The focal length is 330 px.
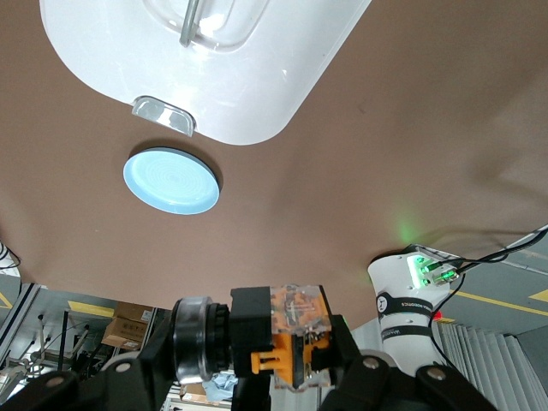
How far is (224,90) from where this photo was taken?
324mm

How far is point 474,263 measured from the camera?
0.803 metres

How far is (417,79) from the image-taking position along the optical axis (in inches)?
18.23

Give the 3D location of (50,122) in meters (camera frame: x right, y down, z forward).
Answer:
(-0.388, -0.145, 0.566)

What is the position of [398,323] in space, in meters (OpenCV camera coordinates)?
(0.267, 0.254, 0.718)

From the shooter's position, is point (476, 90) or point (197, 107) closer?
point (197, 107)

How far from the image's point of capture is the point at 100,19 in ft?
0.908

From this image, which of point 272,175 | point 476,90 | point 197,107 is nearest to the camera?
point 197,107

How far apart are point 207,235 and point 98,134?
34.5 cm

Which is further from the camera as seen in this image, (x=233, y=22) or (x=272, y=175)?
(x=272, y=175)

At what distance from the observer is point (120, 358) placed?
122mm

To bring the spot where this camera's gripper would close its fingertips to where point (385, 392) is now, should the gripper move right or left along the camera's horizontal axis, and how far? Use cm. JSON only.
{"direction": "right", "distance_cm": 4.4}

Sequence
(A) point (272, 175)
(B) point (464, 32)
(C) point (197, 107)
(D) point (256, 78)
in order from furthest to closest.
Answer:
(A) point (272, 175) → (B) point (464, 32) → (C) point (197, 107) → (D) point (256, 78)

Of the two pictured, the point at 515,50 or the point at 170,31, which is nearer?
the point at 170,31

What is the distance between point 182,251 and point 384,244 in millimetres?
525

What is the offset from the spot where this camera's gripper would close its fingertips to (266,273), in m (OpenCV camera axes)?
(-0.016, 0.135, 0.807)

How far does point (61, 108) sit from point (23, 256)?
679 mm

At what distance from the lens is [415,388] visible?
0.337 ft

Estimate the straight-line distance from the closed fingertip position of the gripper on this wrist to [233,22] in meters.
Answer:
0.243

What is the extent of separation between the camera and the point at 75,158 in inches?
24.98

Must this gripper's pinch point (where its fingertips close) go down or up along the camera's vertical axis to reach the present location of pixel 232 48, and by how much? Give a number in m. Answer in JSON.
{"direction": "up", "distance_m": 0.200}

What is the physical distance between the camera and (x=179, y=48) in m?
0.293

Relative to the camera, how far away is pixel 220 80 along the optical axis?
315mm

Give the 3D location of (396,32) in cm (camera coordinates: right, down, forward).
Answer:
(15.2, -22.1, 41.5)

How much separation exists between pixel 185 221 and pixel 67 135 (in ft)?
0.978

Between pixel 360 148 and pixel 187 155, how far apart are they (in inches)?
12.14

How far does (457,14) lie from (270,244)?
59.6 centimetres
